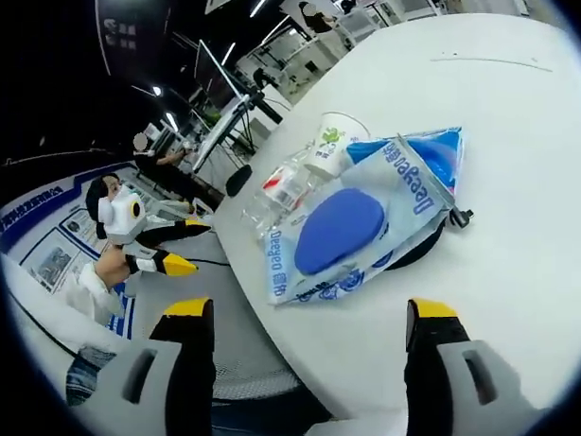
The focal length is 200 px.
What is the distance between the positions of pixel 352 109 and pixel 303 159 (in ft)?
0.59

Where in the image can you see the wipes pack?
(356,223)

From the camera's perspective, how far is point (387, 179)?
0.501ft

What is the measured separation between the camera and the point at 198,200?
1.87 metres

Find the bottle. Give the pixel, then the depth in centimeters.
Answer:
(275, 194), 27.7 centimeters

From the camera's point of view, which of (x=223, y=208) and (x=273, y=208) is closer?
(x=273, y=208)

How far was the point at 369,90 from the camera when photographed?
33.8 cm

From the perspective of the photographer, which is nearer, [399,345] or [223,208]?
[399,345]

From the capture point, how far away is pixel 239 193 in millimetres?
520

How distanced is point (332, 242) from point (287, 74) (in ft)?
16.38

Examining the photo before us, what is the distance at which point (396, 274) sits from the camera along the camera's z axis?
0.503 ft

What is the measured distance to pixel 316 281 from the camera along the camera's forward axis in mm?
183

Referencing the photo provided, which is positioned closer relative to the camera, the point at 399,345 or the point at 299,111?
the point at 399,345

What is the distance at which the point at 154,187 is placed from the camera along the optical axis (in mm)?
4234

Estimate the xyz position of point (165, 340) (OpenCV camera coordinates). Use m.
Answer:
(-0.056, 0.054, 0.062)

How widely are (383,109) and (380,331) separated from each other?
0.33 meters

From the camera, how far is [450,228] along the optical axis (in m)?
0.13

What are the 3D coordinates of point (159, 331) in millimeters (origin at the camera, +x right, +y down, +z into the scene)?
(-63, 53, 68)

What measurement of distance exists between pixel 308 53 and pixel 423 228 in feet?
15.26
